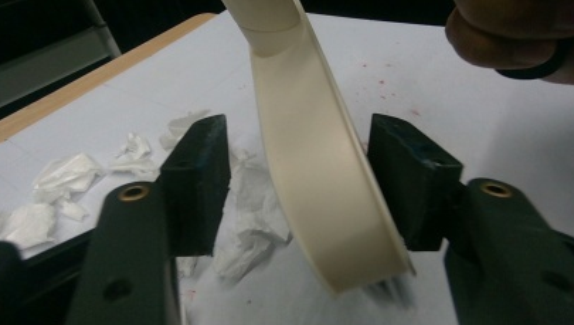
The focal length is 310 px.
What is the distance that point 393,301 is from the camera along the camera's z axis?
17.1cm

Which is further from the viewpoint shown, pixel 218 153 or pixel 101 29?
pixel 101 29

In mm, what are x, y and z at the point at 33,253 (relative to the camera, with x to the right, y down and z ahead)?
(-182, 65, 217)

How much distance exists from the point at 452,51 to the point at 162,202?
38.8 cm

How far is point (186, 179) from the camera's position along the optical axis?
0.256 feet

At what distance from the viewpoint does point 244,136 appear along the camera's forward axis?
0.285 meters

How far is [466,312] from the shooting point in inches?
2.84

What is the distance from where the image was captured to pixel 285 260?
0.637ft

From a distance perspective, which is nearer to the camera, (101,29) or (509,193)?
(509,193)

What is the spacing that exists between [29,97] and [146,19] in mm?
657

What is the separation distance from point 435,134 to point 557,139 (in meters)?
0.089

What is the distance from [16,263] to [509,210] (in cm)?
10.6

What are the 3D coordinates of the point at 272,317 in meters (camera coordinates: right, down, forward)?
(-0.008, 0.086, 0.171)

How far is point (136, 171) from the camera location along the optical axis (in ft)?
0.876

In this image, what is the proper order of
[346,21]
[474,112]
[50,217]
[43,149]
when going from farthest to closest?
[346,21] > [43,149] > [474,112] > [50,217]

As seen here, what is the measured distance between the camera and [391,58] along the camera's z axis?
0.361 metres

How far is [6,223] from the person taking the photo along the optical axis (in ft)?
0.784

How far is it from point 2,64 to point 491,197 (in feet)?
5.825

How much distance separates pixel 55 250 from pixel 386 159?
0.093 meters

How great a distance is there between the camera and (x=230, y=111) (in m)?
0.317

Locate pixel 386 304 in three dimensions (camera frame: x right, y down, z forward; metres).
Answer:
(0.054, 0.078, 0.170)

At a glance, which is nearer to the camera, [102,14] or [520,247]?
[520,247]

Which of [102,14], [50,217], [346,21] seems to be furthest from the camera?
[102,14]
